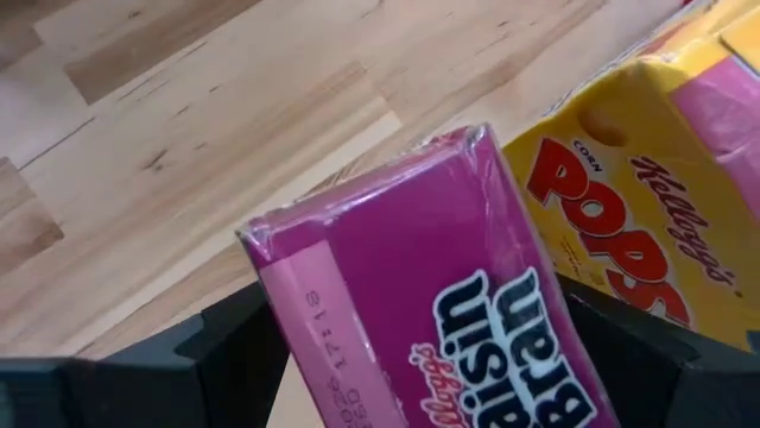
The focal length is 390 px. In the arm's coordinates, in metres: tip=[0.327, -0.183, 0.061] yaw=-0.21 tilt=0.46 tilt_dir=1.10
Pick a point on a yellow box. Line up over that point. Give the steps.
Yellow box: pixel (634, 164)
Going straight down, the gripper lands at: (418, 284)
Error right in the picture ≈ 0.043 m
Error up in the picture ≈ 0.029 m
Picture right, in the arm's axes = (cos(yaw), sin(yaw)) = (cos(-0.21), sin(-0.21)) = (0.978, -0.208)
Picture up, in the arm's axes = (-sin(yaw), cos(yaw)) = (0.208, 0.978)
Move = error right * picture right + error up * picture up = 0.043 * (0.978, -0.208) + 0.029 * (0.208, 0.978) = (0.048, 0.019) m
Target = tip + move = (0.327, -0.183) + (0.048, 0.019) = (0.375, -0.164) m
Length of the move = sqrt(0.048^2 + 0.019^2) = 0.052 m
Lined up before moving (within 0.02 m)? 0.052 >= 0.02, so no
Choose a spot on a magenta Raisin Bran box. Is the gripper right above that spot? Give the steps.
Magenta Raisin Bran box: pixel (401, 265)
Going straight down, the gripper lands at: (418, 284)
Error right in the picture ≈ -0.014 m
Error up in the picture ≈ 0.007 m
Picture right, in the arm's axes = (cos(yaw), sin(yaw)) = (cos(-0.21), sin(-0.21)) = (0.978, -0.208)
Picture up, in the arm's axes = (-sin(yaw), cos(yaw)) = (0.208, 0.978)
Move = error right * picture right + error up * picture up = -0.014 * (0.978, -0.208) + 0.007 * (0.208, 0.978) = (-0.012, 0.010) m
Target = tip + move = (0.327, -0.183) + (-0.012, 0.010) = (0.315, -0.173) m
Length of the move = sqrt((-0.012)^2 + 0.010^2) = 0.016 m
Lined up (within 0.02 m)? 0.016 < 0.02, so yes
